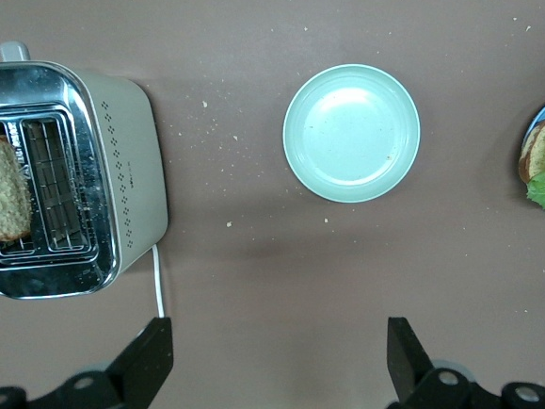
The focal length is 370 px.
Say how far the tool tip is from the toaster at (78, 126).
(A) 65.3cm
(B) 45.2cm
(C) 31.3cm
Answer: (C) 31.3cm
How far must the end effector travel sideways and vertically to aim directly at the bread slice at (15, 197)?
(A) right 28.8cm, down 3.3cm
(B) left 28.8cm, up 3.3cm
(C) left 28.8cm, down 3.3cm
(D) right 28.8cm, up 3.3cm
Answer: (B) left 28.8cm, up 3.3cm
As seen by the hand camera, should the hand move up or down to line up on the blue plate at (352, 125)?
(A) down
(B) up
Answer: (B) up
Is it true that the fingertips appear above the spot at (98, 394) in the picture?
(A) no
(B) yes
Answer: (B) yes
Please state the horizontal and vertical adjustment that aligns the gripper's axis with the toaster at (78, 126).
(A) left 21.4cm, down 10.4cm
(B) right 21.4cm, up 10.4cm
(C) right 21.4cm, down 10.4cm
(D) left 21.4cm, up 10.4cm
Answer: (D) left 21.4cm, up 10.4cm
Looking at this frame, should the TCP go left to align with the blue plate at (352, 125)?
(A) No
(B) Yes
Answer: (A) No
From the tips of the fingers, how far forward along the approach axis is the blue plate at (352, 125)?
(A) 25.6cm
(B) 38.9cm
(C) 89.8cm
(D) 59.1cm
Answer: (B) 38.9cm
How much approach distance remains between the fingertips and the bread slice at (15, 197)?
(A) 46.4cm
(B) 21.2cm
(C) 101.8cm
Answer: (B) 21.2cm
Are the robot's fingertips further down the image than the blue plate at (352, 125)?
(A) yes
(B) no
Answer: (A) yes
